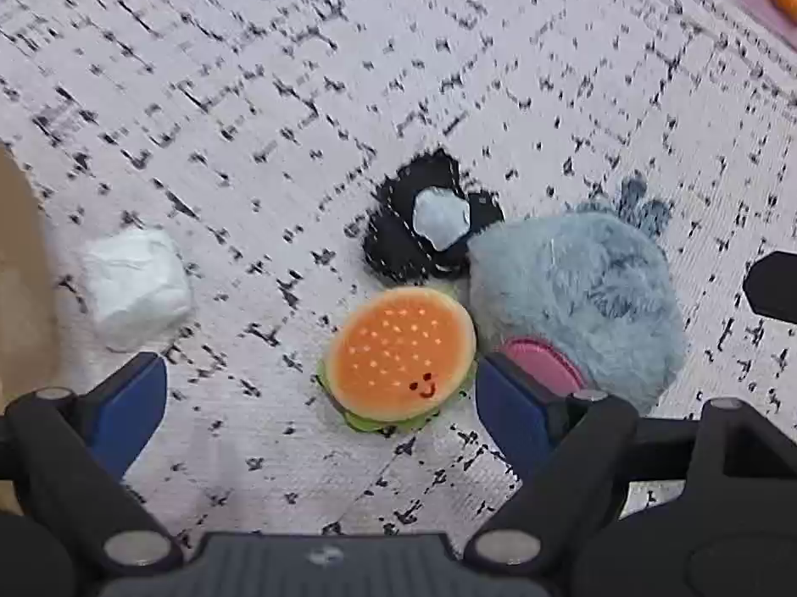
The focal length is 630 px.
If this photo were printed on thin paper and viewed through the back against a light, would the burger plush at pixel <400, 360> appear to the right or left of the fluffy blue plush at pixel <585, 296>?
Right
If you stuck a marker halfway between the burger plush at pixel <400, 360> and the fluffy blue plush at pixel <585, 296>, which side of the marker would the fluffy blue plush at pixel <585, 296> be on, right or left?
Right
